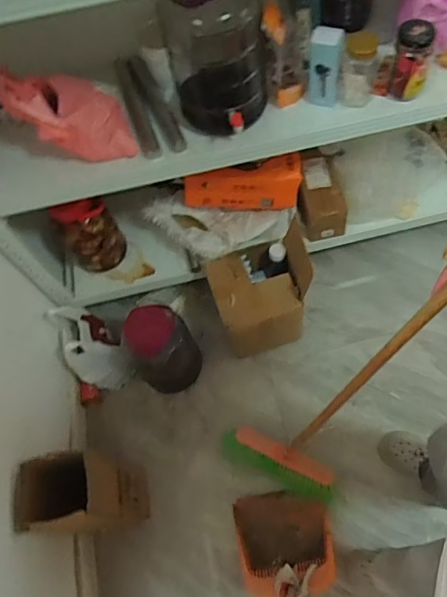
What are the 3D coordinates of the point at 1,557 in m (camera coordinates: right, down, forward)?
(-0.637, 0.755, 1.366)

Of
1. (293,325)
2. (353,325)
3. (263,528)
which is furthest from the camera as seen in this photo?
(353,325)

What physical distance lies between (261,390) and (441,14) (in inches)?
45.25

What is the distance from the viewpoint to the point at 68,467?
3.472 feet

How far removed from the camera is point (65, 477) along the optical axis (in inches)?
41.23

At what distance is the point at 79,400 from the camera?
1498 mm

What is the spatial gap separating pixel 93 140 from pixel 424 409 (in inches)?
47.53

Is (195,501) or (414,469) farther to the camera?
(195,501)

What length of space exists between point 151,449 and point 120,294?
1.679 feet

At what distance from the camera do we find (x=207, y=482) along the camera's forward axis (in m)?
1.43

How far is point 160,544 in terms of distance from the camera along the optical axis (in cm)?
133.9

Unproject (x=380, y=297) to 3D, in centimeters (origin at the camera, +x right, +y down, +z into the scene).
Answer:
(58.2, -0.3, 164.3)

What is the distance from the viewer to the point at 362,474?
1330mm

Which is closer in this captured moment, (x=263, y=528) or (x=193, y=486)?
(x=263, y=528)

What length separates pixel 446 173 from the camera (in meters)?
1.53

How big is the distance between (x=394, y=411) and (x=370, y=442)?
0.423 feet

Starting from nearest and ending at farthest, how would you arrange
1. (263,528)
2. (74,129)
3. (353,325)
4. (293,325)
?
1. (74,129)
2. (263,528)
3. (293,325)
4. (353,325)

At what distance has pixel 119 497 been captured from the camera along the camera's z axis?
1202mm

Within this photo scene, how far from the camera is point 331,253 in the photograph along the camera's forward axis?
1636 millimetres

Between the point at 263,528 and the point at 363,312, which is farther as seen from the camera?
the point at 363,312

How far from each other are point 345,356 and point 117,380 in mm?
746

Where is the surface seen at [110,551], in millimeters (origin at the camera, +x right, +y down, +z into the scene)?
(-315, 720, 1304)

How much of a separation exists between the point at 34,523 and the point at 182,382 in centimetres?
61.4
